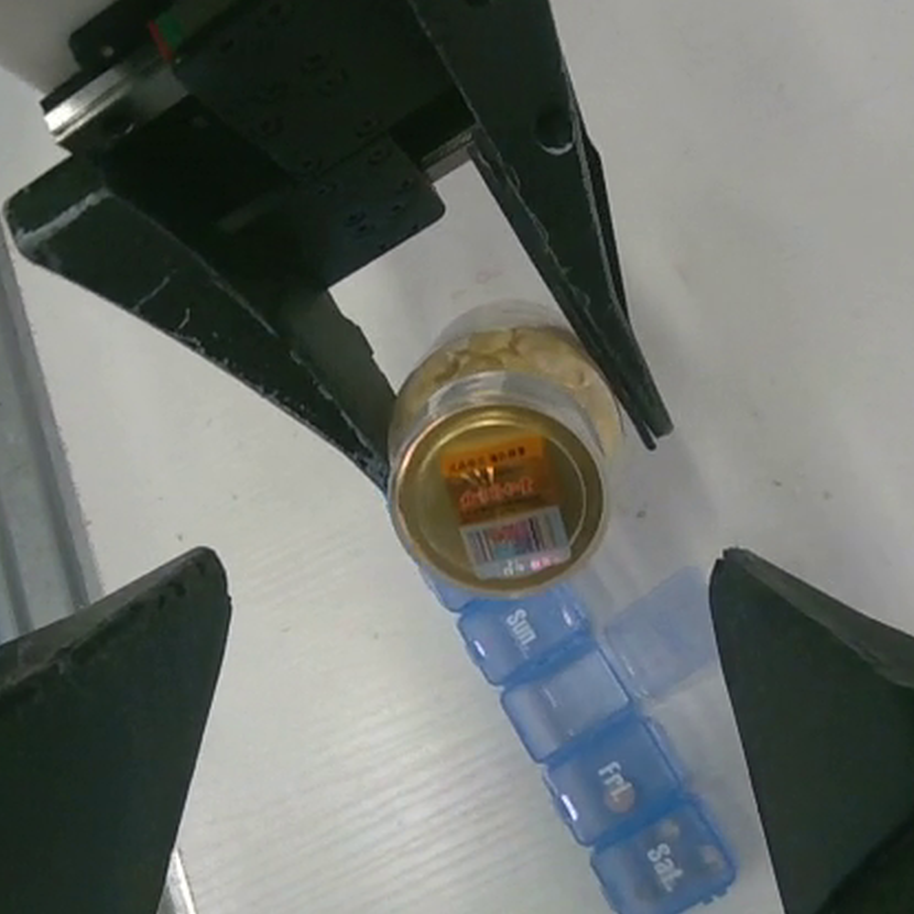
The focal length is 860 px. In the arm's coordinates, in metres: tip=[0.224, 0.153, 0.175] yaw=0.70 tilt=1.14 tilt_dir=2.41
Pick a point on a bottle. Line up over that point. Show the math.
Bottle: pixel (498, 450)
Where the gripper would land: (490, 575)
Offset right in the picture ≈ 0.005 m
Offset up in the picture ≈ 0.020 m
Picture right, in the arm's axes = (cos(yaw), sin(yaw)) = (cos(0.70), sin(0.70)) = (0.765, 0.644)
Picture up, in the arm's axes = (-sin(yaw), cos(yaw)) = (-0.644, 0.765)
Move = offset right · picture right + offset up · picture up = 0.005 · (0.765, 0.644) + 0.020 · (-0.644, 0.765) = (-0.009, 0.019) m
Target = tip + move = (0.224, 0.153) + (-0.009, 0.019) = (0.215, 0.172) m
Length of the move = √((-0.009)² + 0.019²) = 0.021 m
Already lined up (within 0.02 m)? 0.021 ≥ 0.02, so no
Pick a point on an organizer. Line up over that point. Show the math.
Organizer: pixel (597, 758)
Where the gripper would land: (490, 575)
Offset right in the picture ≈ 0.000 m
Offset up in the picture ≈ -0.044 m
Picture right, in the arm's axes = (cos(yaw), sin(yaw)) = (cos(0.70), sin(0.70)) = (0.765, 0.644)
Picture up, in the arm's axes = (-sin(yaw), cos(yaw)) = (-0.644, 0.765)
Move = offset right · picture right + offset up · picture up = 0.000 · (0.765, 0.644) + (-0.044) · (-0.644, 0.765) = (0.028, -0.034) m
Target = tip + move = (0.224, 0.153) + (0.028, -0.034) = (0.252, 0.119) m
Length of the move = √(0.028² + (-0.034)²) = 0.044 m
Already lined up (within 0.02 m)? 0.044 ≥ 0.02, so no
